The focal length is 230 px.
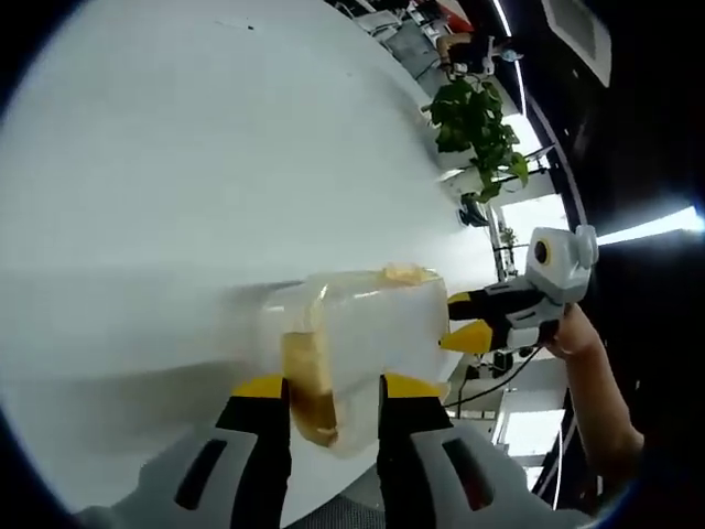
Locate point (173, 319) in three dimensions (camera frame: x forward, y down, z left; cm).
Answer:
(10.7, 3.0, 10.0)

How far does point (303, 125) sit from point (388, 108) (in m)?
0.292

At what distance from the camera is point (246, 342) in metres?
0.141

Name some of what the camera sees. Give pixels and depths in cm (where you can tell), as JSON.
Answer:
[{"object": "clear container", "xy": [358, 342]}, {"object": "potted plant", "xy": [477, 121], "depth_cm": 43.7}]

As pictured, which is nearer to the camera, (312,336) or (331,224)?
(312,336)

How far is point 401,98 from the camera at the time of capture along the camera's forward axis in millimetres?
491

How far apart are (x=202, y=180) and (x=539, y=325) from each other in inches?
12.02

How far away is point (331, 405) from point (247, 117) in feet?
0.728

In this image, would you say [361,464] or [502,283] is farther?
[502,283]

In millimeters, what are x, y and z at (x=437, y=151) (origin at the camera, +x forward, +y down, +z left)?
(591, -342, -274)

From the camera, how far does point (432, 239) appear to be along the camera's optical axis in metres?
0.415

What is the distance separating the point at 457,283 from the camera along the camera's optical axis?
0.506 meters

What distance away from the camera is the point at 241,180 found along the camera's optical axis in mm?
155

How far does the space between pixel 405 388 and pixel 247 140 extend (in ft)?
0.671

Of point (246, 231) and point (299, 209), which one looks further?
point (299, 209)

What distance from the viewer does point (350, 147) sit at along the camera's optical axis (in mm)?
268

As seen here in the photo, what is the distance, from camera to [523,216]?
11.413ft

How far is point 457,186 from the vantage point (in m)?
0.602
